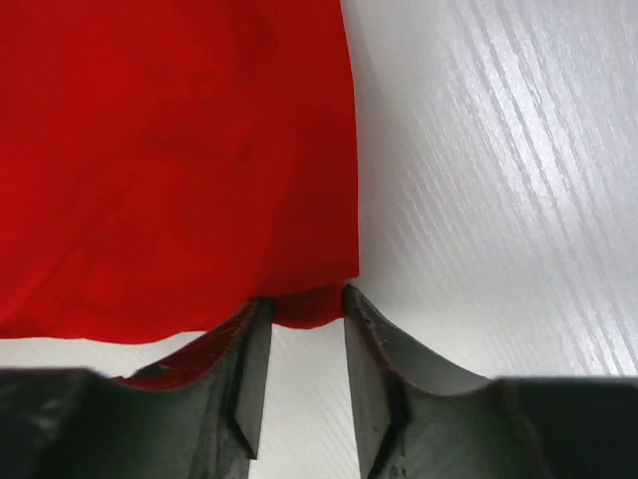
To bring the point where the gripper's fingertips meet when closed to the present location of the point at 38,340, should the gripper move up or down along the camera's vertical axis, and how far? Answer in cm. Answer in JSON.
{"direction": "down", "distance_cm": 2.9}

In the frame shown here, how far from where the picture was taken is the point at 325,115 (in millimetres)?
124

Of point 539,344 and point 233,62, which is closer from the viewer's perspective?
point 233,62

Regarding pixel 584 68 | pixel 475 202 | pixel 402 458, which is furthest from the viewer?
pixel 475 202

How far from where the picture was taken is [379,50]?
115mm

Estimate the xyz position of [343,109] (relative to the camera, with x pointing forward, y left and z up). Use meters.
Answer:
(0.123, -0.008, 0.042)

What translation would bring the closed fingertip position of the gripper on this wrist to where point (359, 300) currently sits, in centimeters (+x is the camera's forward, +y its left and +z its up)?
(-2.3, -1.7, 0.1)

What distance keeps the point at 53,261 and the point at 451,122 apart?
0.531 ft

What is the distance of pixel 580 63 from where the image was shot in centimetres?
10.6

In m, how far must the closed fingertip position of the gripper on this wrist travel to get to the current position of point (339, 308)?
0.013

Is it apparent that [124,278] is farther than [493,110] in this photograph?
Yes

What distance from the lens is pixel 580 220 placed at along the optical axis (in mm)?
122

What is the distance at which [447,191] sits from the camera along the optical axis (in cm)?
12.7

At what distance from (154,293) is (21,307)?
2.53 inches

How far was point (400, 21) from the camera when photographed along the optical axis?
0.111 meters

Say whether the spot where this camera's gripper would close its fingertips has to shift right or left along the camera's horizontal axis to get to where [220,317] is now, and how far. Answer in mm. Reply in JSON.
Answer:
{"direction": "left", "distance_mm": 36}

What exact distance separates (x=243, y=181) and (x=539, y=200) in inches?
3.83

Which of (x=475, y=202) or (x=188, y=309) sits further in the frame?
(x=188, y=309)

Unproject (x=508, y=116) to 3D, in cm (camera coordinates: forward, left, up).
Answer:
(11.5, -5.6, 3.7)

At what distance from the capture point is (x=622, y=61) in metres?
0.104

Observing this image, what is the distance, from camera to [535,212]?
0.408ft

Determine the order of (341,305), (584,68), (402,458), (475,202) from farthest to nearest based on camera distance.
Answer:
(341,305)
(475,202)
(584,68)
(402,458)

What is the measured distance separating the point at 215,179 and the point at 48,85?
66 mm

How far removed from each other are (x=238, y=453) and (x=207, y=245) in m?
0.079

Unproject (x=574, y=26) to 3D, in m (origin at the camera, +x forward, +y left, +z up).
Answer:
(0.103, -0.068, 0.058)

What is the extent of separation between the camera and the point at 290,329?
6.40 inches

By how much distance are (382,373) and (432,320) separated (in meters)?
0.075
